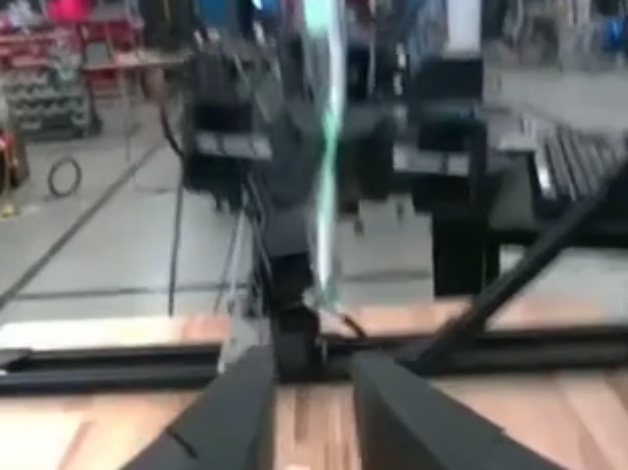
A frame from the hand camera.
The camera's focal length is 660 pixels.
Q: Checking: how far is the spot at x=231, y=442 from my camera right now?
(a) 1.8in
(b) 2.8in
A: (b) 2.8in
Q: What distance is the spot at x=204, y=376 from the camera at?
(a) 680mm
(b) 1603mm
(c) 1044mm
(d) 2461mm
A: (a) 680mm
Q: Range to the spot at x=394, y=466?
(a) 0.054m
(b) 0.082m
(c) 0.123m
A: (b) 0.082m
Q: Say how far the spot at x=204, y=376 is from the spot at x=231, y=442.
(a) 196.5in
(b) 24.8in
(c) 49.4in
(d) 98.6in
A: (b) 24.8in
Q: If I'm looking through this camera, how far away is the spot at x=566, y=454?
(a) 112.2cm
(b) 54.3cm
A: (b) 54.3cm
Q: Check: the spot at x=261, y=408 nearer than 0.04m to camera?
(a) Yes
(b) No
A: (b) No
